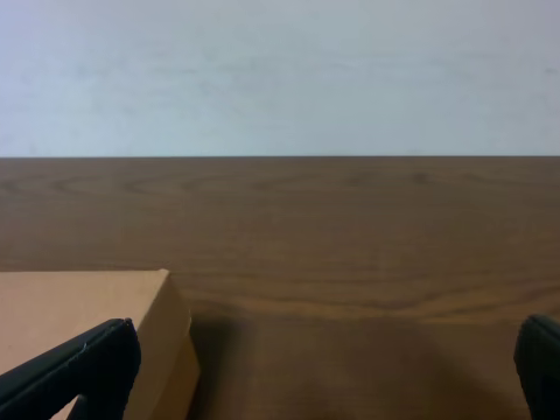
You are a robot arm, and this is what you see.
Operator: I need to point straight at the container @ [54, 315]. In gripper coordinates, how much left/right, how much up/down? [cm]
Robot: left 13.9 cm, down 6.2 cm
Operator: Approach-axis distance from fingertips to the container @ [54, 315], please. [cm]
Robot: 8.3 cm
